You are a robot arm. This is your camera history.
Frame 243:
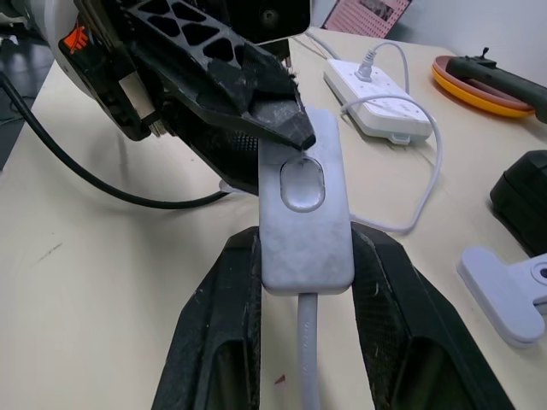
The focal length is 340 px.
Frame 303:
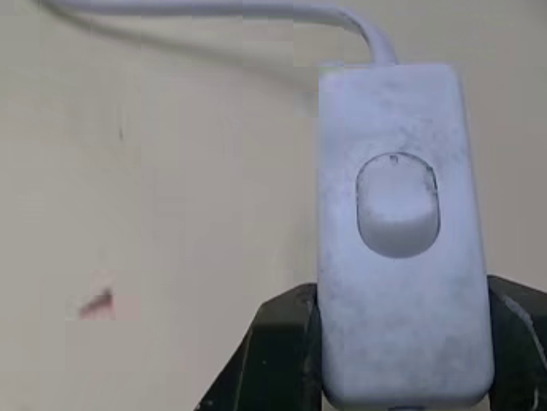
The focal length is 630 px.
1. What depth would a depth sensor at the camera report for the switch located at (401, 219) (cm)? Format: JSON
{"estimate_cm": 8.6}
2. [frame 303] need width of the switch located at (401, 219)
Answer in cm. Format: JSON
{"estimate_cm": 1.1}
